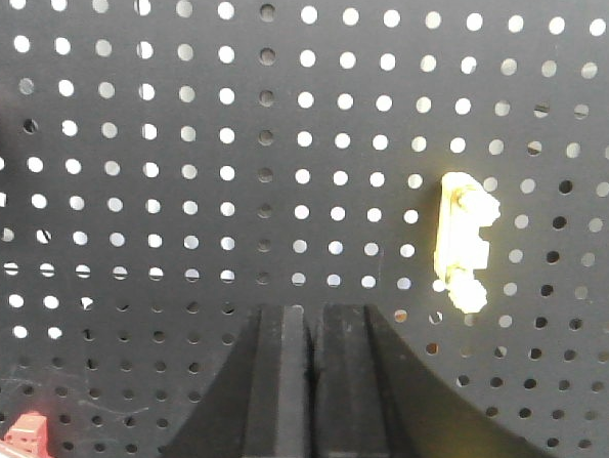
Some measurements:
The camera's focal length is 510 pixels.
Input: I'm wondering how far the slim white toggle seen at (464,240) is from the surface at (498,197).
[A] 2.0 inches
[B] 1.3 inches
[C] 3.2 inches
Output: [B]
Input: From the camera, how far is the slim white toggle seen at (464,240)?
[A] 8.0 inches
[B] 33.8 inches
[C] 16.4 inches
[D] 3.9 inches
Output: [A]
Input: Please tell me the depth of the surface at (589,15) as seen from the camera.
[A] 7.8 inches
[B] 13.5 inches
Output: [A]
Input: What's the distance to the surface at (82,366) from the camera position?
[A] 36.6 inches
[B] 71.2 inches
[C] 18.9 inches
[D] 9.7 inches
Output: [D]
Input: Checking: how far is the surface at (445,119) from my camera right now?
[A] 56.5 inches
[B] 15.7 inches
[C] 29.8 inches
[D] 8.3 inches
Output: [D]
